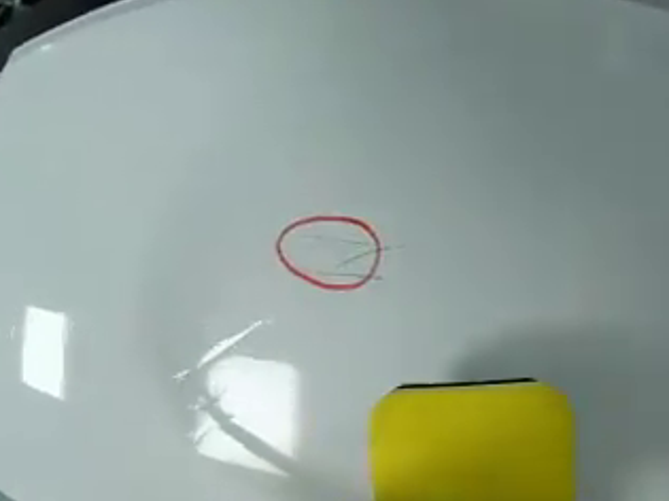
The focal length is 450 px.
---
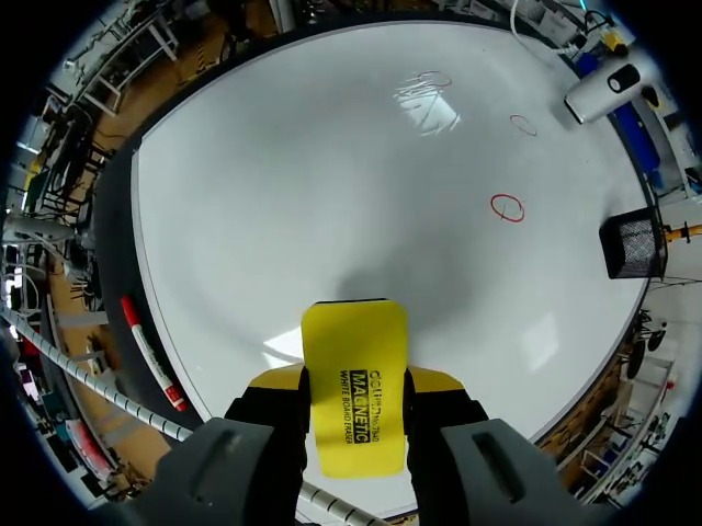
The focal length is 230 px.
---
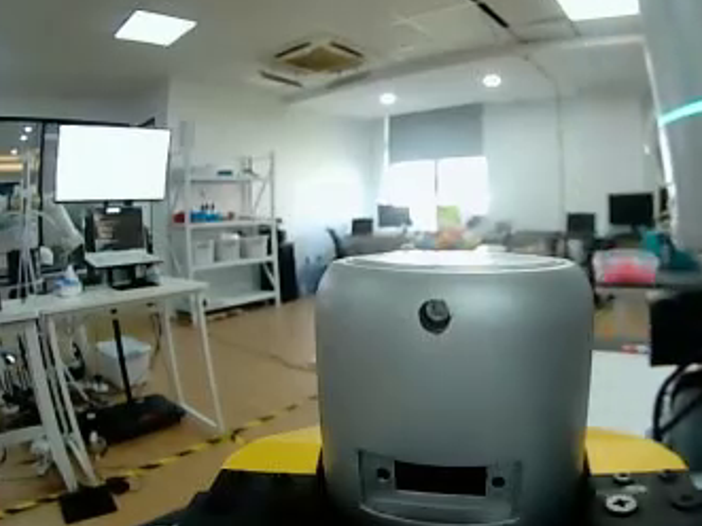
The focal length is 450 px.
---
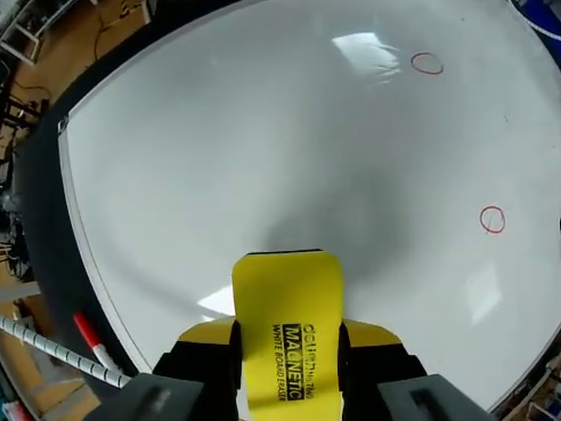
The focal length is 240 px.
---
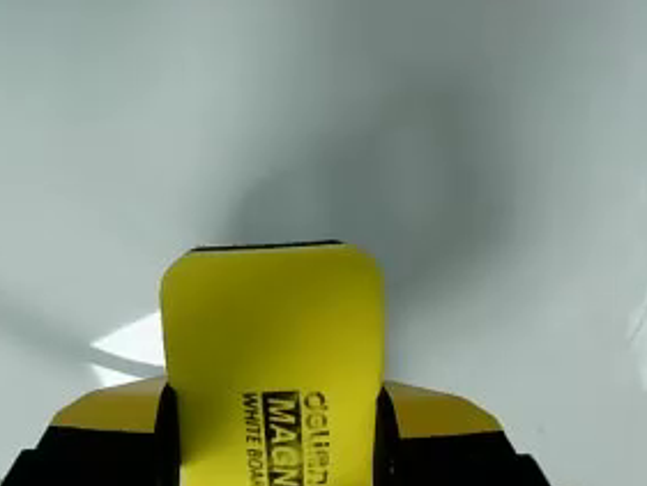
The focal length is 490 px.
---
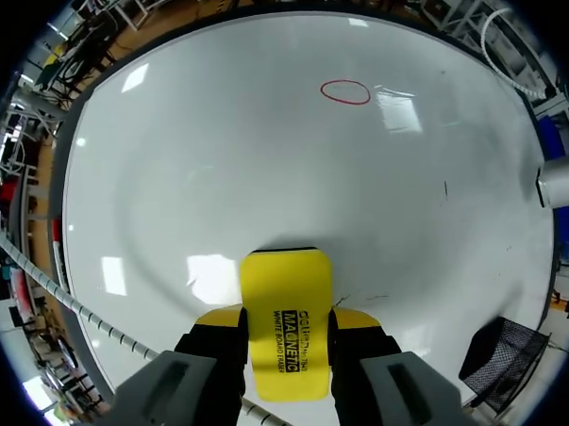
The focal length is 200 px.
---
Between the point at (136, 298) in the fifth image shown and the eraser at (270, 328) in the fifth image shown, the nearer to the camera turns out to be the eraser at (270, 328) in the fifth image shown.
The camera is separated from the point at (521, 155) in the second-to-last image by 17.2 cm.
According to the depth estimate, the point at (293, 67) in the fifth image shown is 16.0 cm from the camera.
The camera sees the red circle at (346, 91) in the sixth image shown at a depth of 13.5 cm.
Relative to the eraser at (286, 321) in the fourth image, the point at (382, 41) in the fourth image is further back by 8.3 cm.
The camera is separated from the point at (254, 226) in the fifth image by 16.4 cm.
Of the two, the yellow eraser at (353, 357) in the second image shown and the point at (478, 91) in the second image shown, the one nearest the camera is the yellow eraser at (353, 357) in the second image shown.
